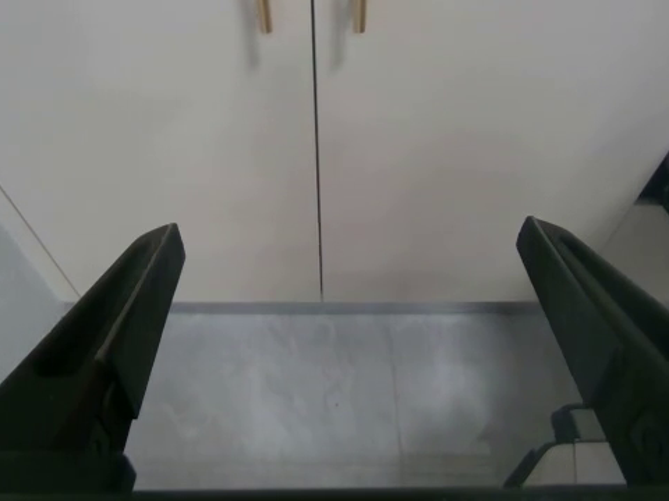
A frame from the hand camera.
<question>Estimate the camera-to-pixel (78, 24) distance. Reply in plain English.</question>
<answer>Roughly 0.385 metres.</answer>
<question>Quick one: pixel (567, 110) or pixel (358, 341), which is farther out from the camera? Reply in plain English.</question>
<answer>That would be pixel (358, 341).</answer>
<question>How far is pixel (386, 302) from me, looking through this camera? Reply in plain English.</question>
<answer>I'd say 0.782 metres.</answer>
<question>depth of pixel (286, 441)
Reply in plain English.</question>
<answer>Roughly 0.673 metres from the viewpoint.</answer>
